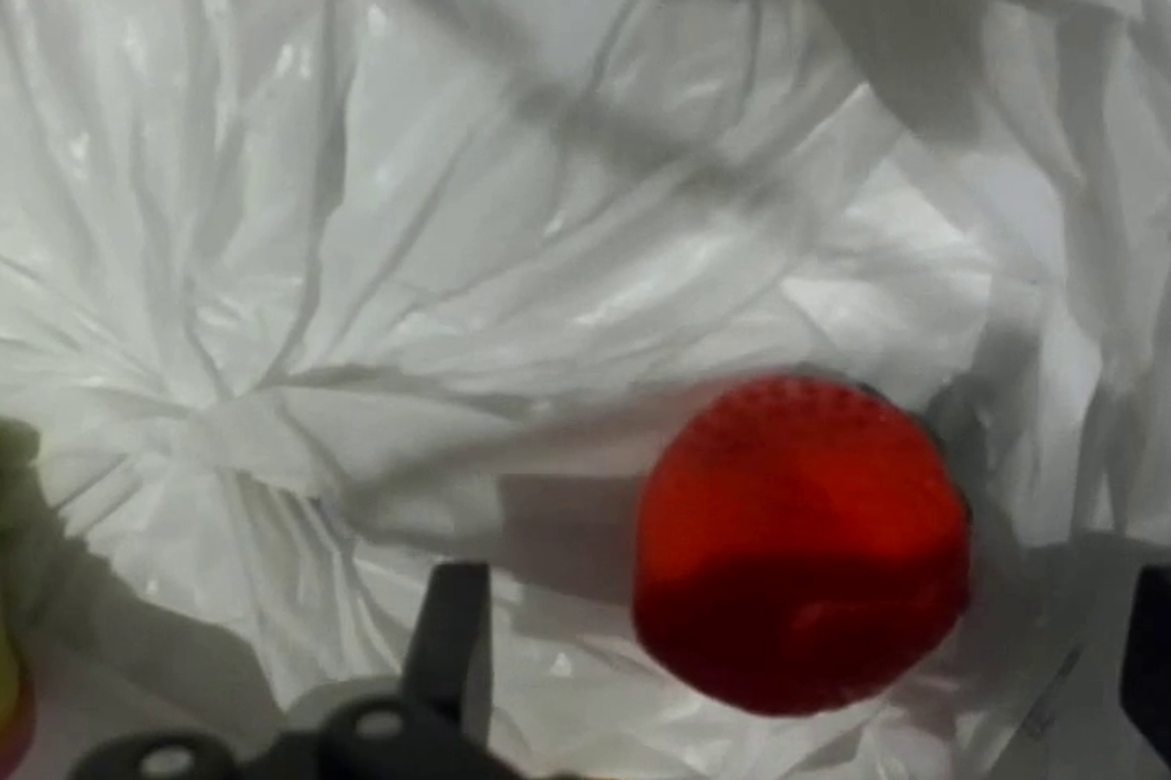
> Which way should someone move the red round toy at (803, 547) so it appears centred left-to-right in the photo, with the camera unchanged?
Left
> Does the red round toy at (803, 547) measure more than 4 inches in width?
No
